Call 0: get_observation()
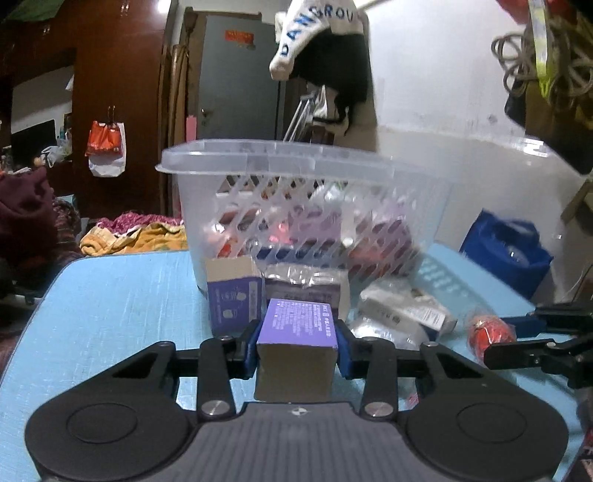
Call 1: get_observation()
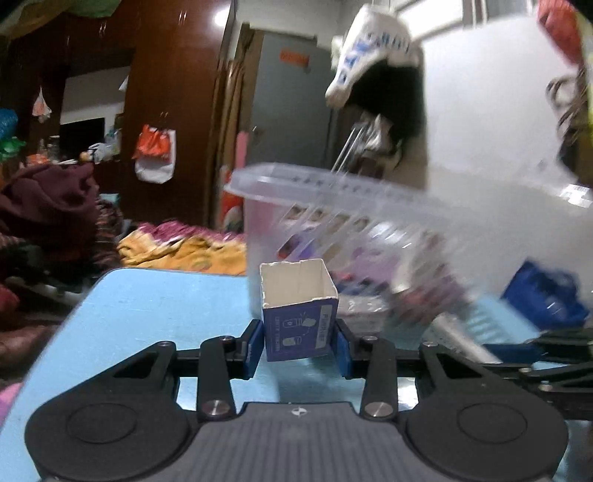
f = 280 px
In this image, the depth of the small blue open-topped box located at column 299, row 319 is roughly 12.8 cm.
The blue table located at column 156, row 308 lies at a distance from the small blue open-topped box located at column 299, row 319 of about 17.7 cm.
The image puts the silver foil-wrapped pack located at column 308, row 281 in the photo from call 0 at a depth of 20.1 cm.
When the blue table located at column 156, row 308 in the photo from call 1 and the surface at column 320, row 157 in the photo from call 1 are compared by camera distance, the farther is the surface at column 320, row 157 in the photo from call 1.
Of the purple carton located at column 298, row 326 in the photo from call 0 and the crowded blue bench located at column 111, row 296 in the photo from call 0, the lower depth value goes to the purple carton.
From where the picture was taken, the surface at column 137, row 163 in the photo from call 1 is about 184.5 cm away.
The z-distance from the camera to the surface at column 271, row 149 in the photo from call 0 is 35.3 cm.
